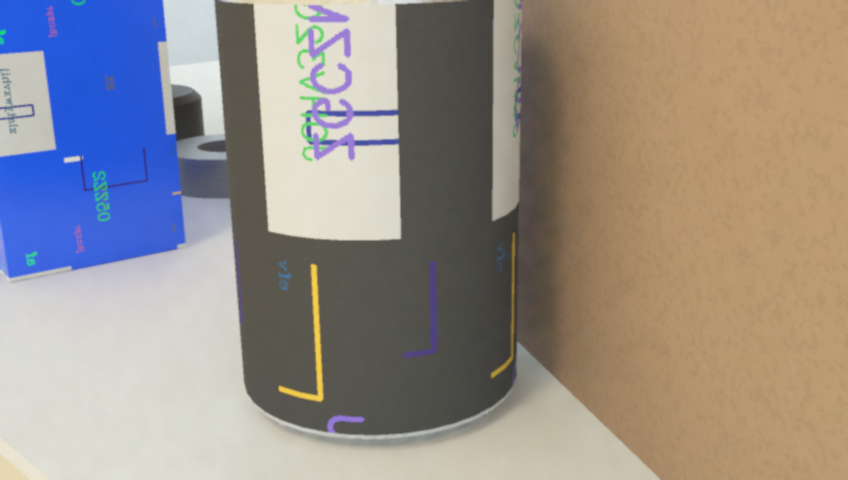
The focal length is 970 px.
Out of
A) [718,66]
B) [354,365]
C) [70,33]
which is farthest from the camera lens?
[70,33]

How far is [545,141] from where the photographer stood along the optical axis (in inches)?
10.29

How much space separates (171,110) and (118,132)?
22 mm

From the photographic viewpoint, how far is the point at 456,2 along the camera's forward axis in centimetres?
20.8

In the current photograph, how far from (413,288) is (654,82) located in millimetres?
70

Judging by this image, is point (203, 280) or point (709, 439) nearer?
point (709, 439)

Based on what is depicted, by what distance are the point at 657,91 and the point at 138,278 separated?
0.726 ft

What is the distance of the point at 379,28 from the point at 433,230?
0.047 m

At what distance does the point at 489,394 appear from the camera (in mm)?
243

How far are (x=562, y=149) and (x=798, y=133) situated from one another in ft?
0.305

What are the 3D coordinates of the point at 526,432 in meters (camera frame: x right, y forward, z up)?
(0.026, 0.242, -0.048)

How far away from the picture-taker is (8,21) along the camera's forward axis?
0.332 meters

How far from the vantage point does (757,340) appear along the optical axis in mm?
180

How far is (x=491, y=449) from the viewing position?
235 mm

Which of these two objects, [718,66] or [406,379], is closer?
[718,66]

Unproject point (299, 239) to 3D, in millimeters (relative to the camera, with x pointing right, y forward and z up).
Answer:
(-28, 221, 0)

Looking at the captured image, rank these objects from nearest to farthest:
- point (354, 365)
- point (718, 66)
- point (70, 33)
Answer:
1. point (718, 66)
2. point (354, 365)
3. point (70, 33)

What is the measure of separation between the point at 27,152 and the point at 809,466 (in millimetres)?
282

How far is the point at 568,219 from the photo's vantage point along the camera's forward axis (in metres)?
0.253

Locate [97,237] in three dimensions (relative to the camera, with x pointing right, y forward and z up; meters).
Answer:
(-0.124, 0.368, 0.001)

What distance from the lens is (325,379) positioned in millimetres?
229

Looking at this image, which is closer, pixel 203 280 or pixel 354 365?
pixel 354 365

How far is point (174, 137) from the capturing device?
377 mm
